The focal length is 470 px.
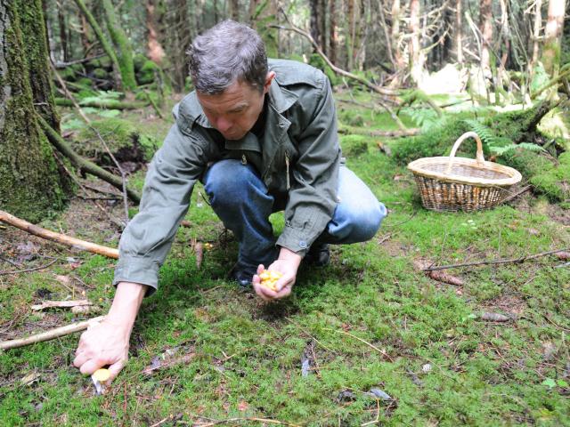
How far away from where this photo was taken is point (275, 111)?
7.26ft

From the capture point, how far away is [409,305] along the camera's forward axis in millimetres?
2508

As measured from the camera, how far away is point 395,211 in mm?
4043

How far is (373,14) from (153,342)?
2056cm

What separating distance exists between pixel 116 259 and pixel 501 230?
8.77 ft

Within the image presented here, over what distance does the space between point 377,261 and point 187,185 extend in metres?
1.39

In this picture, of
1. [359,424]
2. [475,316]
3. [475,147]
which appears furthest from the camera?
[475,147]

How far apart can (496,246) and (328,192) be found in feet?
4.86

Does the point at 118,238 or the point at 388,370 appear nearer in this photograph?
the point at 388,370

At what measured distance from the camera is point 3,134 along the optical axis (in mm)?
2945

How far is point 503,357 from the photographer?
2.12 metres

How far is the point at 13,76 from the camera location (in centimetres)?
297

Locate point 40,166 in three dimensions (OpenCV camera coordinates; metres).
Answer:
(-1.69, -0.32, 3.22)

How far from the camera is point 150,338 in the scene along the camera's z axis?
2225 mm

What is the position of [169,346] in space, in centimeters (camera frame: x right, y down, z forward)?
(-54, 63, 219)

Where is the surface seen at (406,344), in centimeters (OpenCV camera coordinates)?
(58, 62, 221)

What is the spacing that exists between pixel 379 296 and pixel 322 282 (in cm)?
35

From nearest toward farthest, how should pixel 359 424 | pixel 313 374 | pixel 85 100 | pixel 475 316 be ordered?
pixel 359 424 → pixel 313 374 → pixel 475 316 → pixel 85 100

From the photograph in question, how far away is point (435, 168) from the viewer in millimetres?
4363

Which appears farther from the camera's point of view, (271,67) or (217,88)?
(271,67)

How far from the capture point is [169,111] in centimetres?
827

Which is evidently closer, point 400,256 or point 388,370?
point 388,370

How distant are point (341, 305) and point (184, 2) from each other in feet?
43.0
